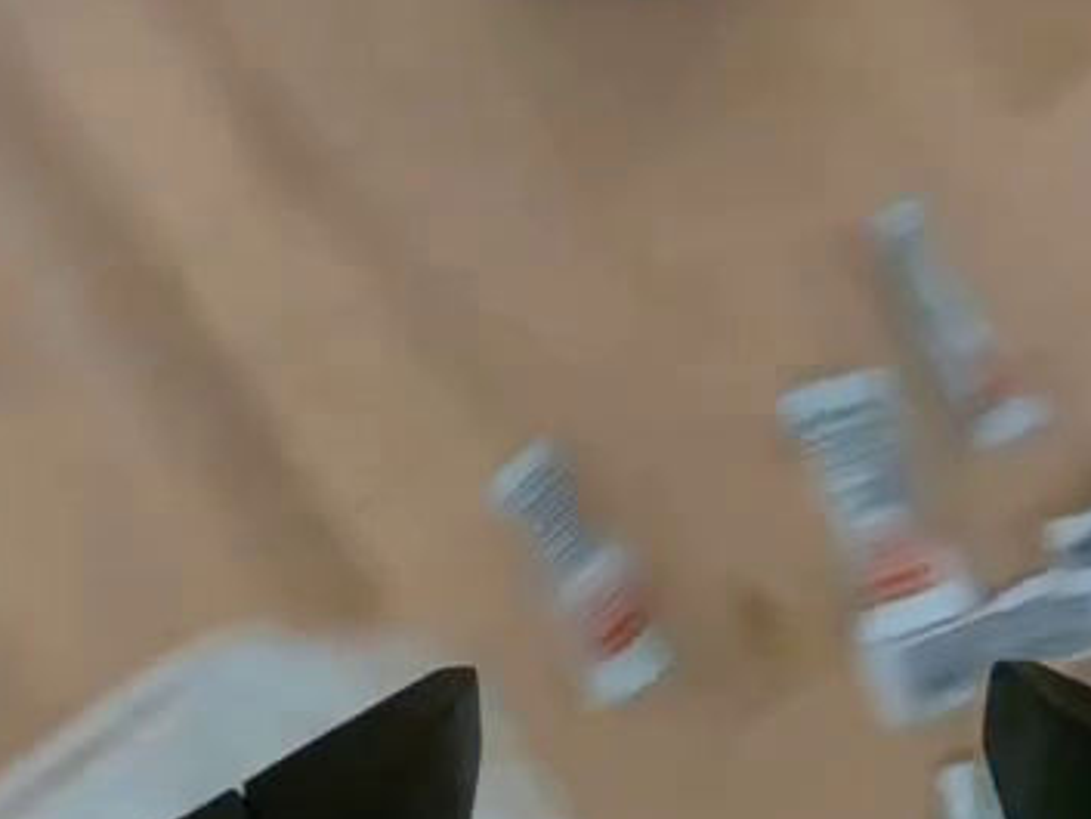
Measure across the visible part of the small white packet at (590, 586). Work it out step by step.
True span ≈ 6.4 cm
Edges: (525, 453), (641, 689)
Span in the image = √((641 − 525)² + (689 − 453)²) = 263 px
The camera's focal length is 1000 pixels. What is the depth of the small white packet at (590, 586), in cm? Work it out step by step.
Depth = focal length × true span / span in the image = 1000 × 6.4 / 263 = 24.3 cm
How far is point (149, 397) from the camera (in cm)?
25.9
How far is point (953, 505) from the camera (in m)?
0.234
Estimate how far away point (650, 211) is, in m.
0.241
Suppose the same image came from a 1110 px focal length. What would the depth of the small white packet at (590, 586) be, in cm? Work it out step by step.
Depth = focal length × true span / span in the image = 1110 × 6.4 / 263 = 27.0 cm
